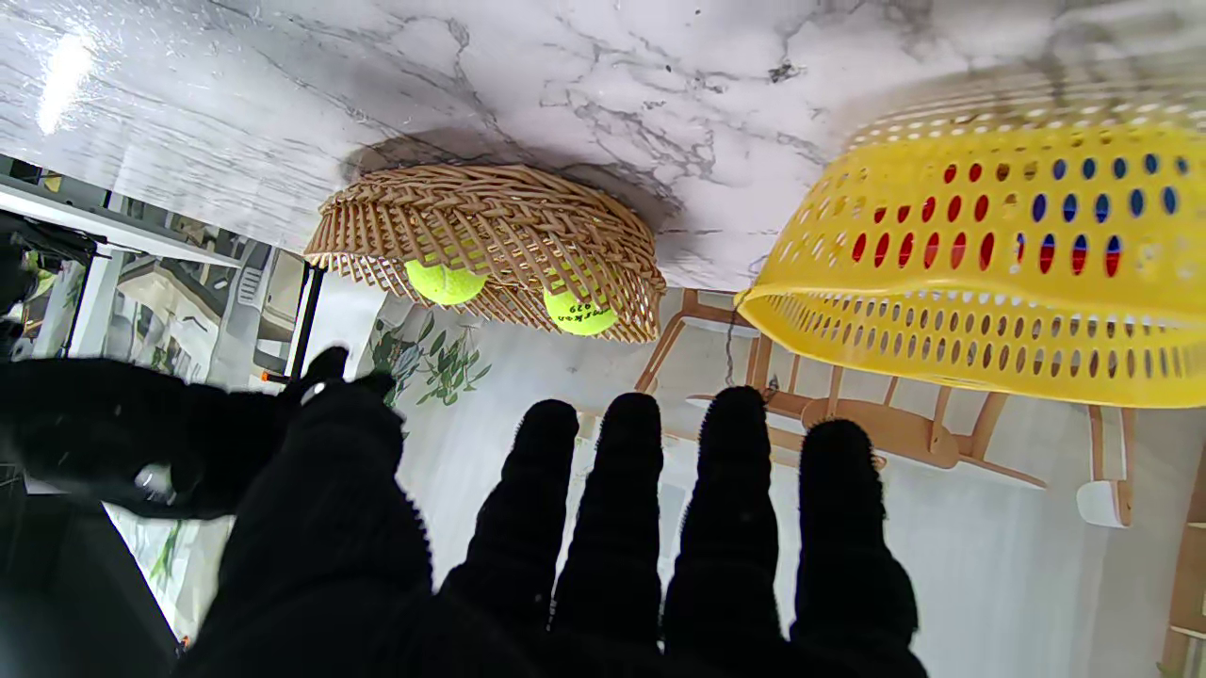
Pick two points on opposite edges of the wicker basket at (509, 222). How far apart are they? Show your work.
Physical span: about 24.7 cm
Edges: (323, 205), (660, 274)
Apparent span = sqrt((660 - 323)^2 + (274 - 205)^2) = 344 px
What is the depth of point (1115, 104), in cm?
15.0
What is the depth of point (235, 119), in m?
0.34
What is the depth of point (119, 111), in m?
0.38
